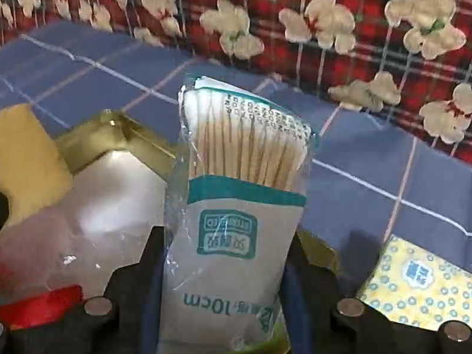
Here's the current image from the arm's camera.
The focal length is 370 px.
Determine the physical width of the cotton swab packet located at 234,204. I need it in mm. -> 41
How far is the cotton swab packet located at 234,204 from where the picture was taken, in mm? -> 103
